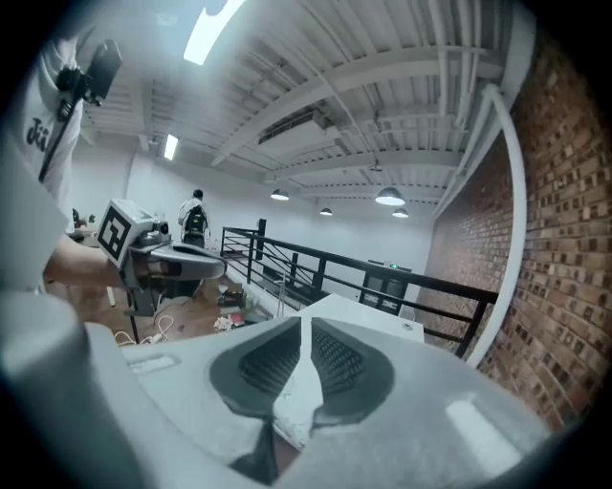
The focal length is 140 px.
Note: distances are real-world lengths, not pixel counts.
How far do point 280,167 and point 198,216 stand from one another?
3.19m

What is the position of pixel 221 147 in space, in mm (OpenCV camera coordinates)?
(-2189, -2487, 2919)

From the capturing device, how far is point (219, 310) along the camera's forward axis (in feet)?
5.67

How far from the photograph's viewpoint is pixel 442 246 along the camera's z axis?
2.93 meters

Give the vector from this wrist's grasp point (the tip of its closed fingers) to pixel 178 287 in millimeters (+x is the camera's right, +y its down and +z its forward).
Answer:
(-205, 15, 78)

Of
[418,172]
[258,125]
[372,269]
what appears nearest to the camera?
[372,269]

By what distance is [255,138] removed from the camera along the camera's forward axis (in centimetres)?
258.0

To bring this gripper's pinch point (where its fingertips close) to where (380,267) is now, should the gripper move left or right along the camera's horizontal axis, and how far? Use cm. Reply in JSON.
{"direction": "right", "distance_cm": 59.5}

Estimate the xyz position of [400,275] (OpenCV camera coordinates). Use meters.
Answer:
(0.713, 0.232, 0.998)

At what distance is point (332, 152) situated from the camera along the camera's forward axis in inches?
115.65

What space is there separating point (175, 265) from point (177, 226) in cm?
467.0

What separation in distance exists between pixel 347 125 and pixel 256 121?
1446mm

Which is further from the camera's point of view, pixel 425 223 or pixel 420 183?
pixel 425 223

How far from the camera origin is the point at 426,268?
4470mm

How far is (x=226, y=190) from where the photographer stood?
4141mm

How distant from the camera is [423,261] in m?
4.87

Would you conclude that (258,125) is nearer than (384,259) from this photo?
Yes

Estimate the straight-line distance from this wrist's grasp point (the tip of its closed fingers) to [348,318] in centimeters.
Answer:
71.3

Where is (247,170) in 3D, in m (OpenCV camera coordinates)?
(-2.076, -2.575, 4.403)

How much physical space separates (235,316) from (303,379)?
1.55 m

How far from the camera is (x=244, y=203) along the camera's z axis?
470.2 centimetres

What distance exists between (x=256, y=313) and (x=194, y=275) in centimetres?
195.2

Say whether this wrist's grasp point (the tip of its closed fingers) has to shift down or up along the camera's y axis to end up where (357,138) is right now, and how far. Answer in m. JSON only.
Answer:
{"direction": "up", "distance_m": 2.074}

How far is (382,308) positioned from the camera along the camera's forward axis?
589.8cm

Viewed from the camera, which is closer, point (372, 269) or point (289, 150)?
point (372, 269)

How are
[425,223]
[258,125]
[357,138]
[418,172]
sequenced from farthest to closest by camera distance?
[425,223], [418,172], [357,138], [258,125]

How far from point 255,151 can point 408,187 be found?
457.2cm
